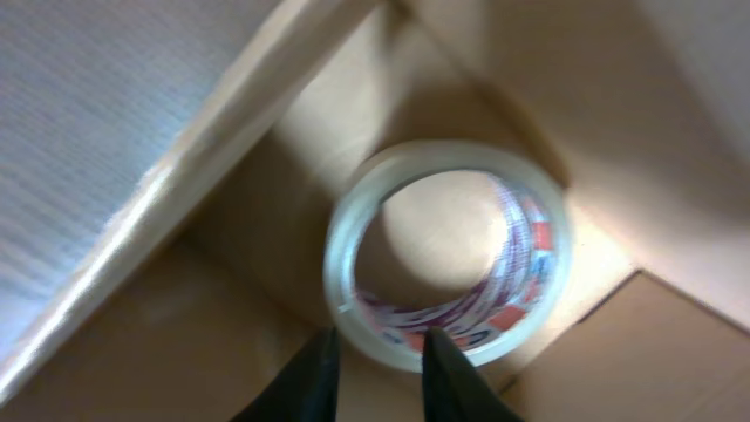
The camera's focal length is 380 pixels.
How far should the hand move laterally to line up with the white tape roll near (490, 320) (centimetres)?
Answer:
Best guess: 5.0 centimetres to the right.
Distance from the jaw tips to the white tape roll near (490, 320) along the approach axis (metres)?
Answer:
0.056 metres more.
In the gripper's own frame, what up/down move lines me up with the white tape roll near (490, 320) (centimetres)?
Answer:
It's 4.2 centimetres down in the gripper's frame.
